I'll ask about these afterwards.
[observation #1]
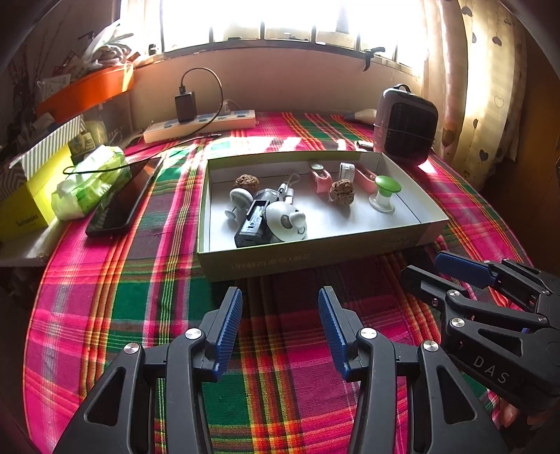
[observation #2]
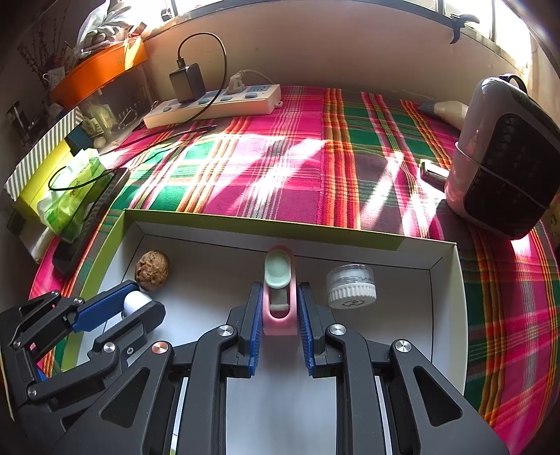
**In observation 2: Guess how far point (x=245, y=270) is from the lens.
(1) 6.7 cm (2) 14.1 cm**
(2) 14.1 cm

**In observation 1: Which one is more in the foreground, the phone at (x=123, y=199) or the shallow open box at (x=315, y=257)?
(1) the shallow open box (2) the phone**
(1) the shallow open box

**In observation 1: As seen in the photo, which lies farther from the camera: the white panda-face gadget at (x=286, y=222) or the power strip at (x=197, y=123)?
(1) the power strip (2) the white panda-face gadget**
(1) the power strip

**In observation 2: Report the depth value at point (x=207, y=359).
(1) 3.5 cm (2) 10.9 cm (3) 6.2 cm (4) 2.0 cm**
(3) 6.2 cm

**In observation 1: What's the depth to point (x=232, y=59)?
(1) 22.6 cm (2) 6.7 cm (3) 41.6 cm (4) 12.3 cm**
(3) 41.6 cm

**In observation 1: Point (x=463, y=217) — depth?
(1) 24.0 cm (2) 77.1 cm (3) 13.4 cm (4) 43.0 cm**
(1) 24.0 cm

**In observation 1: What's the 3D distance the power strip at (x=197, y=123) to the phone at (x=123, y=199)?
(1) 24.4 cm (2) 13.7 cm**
(1) 24.4 cm

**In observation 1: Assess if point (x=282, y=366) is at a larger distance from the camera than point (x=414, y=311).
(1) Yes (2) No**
(2) No

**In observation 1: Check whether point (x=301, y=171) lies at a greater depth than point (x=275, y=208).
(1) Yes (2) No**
(1) Yes

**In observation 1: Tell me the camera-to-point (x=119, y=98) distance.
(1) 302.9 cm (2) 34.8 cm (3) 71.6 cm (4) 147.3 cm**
(2) 34.8 cm

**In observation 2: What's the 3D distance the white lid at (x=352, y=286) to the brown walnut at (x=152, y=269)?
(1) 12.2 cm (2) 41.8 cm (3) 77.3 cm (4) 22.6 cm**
(1) 12.2 cm

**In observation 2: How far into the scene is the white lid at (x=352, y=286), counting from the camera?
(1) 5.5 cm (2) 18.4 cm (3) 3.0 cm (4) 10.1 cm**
(4) 10.1 cm

